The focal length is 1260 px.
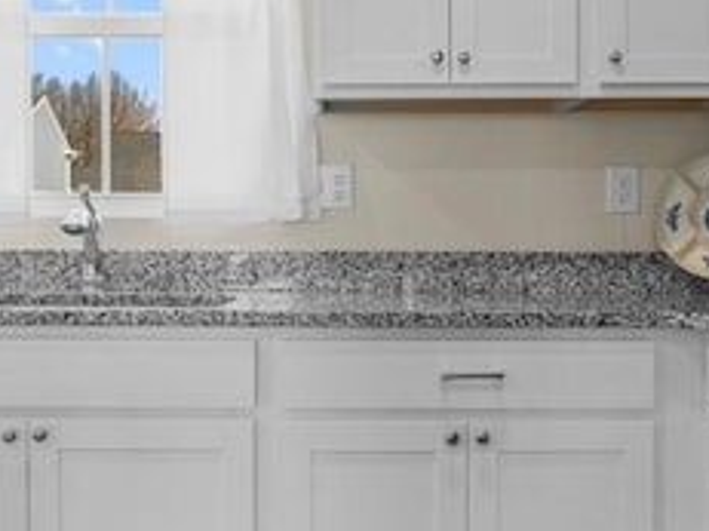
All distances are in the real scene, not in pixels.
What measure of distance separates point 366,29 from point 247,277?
2.29 ft

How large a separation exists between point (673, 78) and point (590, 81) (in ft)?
0.59

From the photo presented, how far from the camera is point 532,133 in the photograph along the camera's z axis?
3.09m

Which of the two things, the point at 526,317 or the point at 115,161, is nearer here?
the point at 526,317

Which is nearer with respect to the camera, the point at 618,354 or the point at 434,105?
the point at 618,354

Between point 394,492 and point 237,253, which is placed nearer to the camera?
point 394,492

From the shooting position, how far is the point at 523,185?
3099 mm

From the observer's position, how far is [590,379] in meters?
2.47

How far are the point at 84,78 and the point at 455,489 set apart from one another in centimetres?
142

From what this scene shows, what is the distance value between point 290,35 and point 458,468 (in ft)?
3.75

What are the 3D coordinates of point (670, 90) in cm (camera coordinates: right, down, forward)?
(69, -38, 275)

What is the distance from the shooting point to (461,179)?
310cm

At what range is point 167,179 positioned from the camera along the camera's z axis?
3.04 metres

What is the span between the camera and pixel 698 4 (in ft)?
8.94

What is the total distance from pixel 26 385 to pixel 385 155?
108cm

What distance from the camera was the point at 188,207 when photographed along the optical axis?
9.94 feet

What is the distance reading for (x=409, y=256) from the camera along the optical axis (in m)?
3.08

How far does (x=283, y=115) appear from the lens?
3.01 m

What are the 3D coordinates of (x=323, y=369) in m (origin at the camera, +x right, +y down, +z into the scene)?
(-0.06, 0.20, 2.45)

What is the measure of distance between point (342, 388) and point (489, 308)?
34 cm

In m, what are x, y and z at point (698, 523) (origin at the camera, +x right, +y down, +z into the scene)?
(0.65, 0.49, 2.47)
